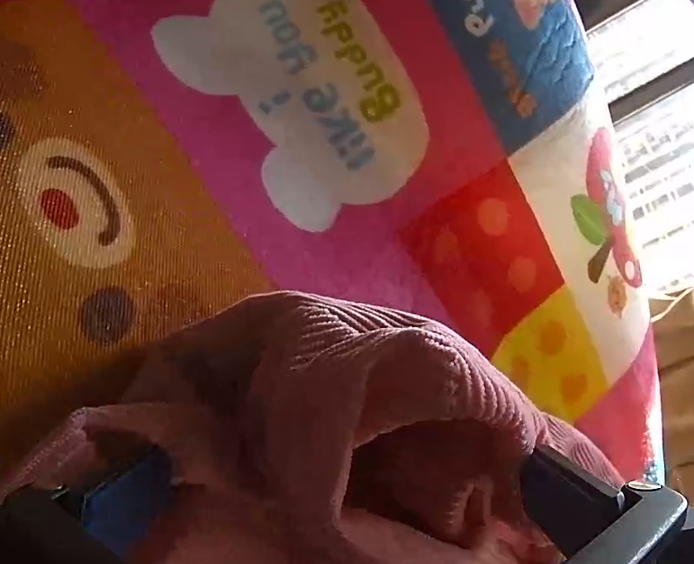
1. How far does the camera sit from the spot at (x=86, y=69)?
I'd say 219 mm.
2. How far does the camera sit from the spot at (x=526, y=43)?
I'd say 375 mm.
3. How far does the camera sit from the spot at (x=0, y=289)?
I'd say 156 mm.
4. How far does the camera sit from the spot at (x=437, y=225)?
I'd say 355 mm.
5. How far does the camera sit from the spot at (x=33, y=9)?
I'd say 211 mm.
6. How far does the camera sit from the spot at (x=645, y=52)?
I'd say 2569 mm.
